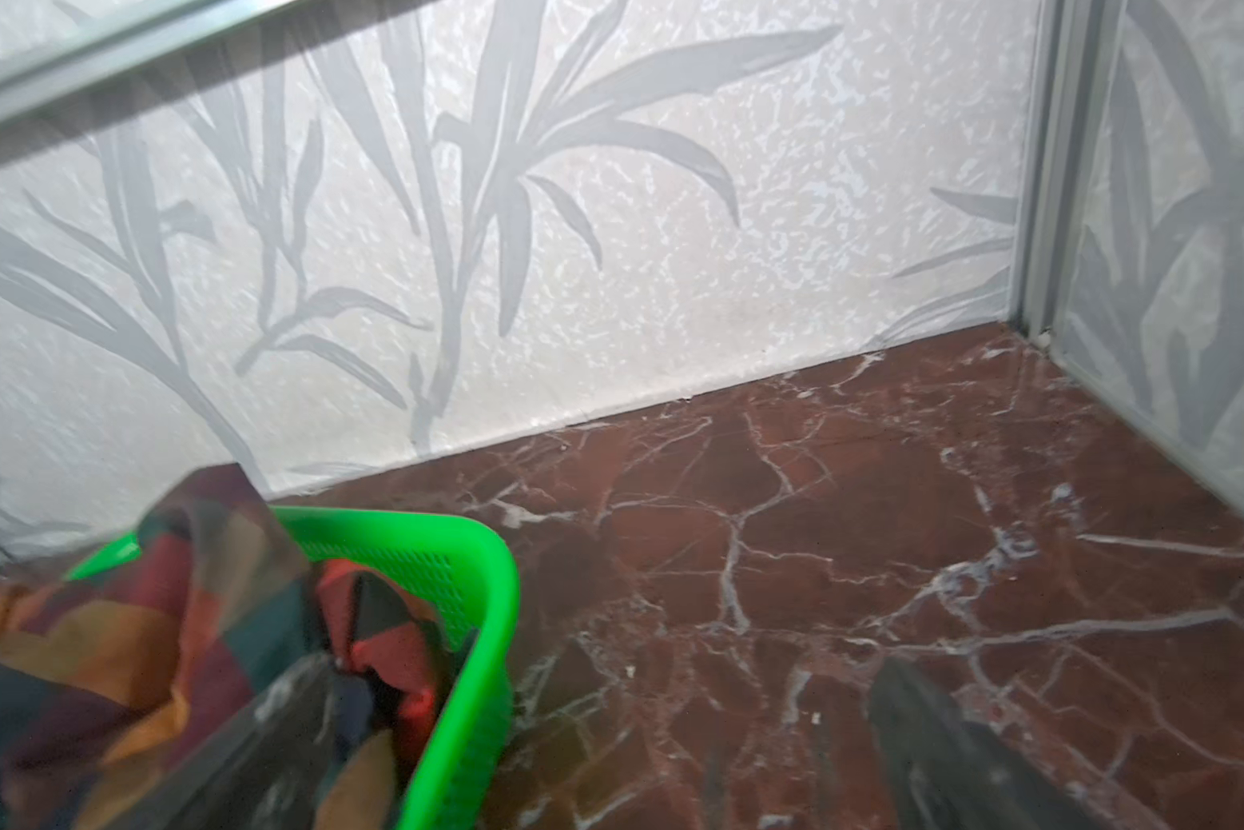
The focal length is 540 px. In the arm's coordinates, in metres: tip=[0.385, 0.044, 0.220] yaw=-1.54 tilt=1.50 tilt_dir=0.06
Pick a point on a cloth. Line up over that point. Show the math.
Cloth: at (96, 673)
Going straight down, the gripper lands: below the image
Gap right in the image ≈ -0.245 m
Gap up in the image ≈ 0.086 m
Image right, in the arm's axes = (cos(yaw), sin(yaw)) = (cos(-1.54), sin(-1.54)) = (0.031, -1.000)
Image up, in the arm's axes = (-sin(yaw), cos(yaw)) = (1.000, 0.031)
Move = gap right × image right + gap up × image up = -0.245 × (0.031, -1.000) + 0.086 × (1.000, 0.031) = (0.078, 0.248) m
Goal = tip + move = (0.385, 0.044) + (0.078, 0.248) = (0.463, 0.292) m
Distance to move = √(0.078² + 0.248²) = 0.260 m
Lined up already (within 0.02 m)? 0.260 ≥ 0.02, so no
